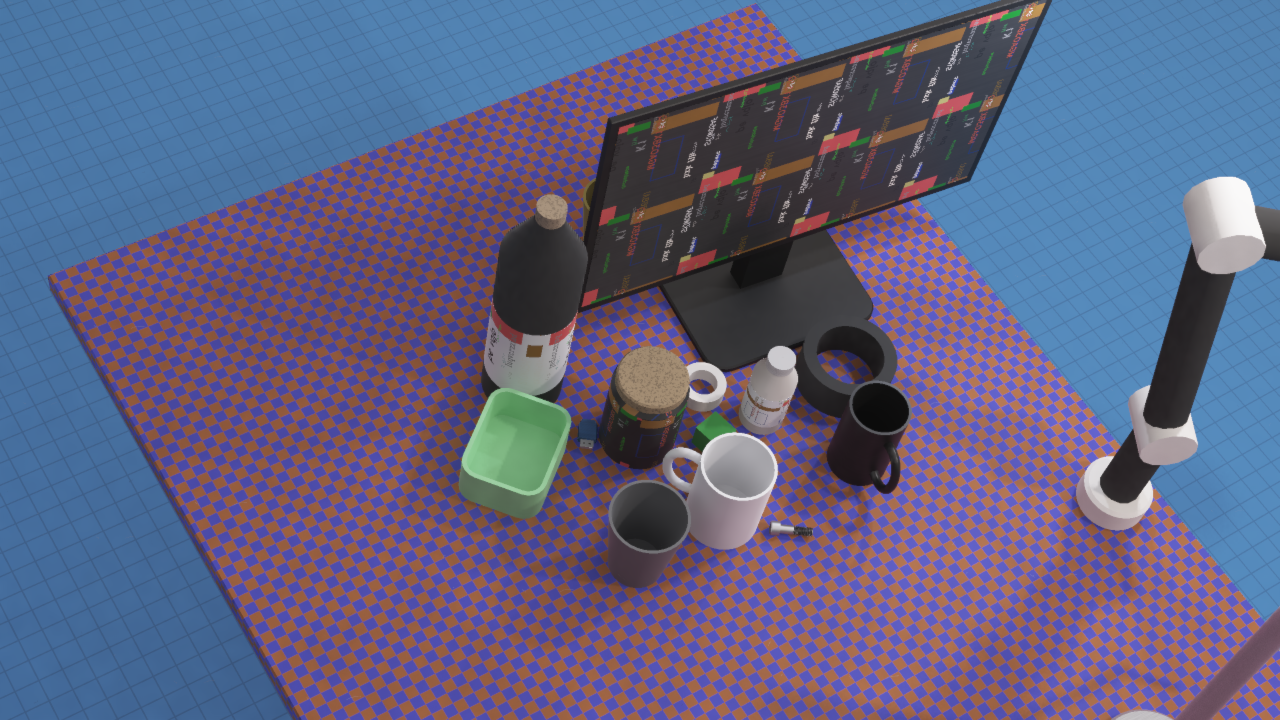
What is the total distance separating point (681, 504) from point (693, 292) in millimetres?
335

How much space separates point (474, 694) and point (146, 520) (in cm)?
99.8

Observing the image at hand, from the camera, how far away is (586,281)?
2.05 meters

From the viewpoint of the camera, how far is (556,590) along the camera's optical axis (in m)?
2.02

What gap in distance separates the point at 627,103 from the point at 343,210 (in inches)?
14.91

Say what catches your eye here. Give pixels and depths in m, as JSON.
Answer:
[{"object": "jar", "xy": [644, 407], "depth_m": 2.004}, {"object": "monitor", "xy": [793, 176], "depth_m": 2.069}]

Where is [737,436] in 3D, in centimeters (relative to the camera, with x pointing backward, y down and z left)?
(-202.4, 7.8, -10.0)

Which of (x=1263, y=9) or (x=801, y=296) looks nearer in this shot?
(x=801, y=296)

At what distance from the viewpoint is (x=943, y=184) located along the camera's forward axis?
7.369 ft

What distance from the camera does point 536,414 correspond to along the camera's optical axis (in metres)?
2.10

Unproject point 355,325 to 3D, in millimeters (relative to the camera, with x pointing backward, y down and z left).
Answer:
(-2155, -38, 309)

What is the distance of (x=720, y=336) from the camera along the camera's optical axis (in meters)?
2.20

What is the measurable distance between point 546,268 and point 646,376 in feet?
0.58

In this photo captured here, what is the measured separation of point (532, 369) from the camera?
2.05 m

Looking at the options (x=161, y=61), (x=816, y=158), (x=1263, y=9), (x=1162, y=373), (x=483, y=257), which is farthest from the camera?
(x=1263, y=9)

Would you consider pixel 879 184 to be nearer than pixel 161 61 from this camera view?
Yes

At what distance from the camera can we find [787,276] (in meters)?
2.26

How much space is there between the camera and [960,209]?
3.30 meters
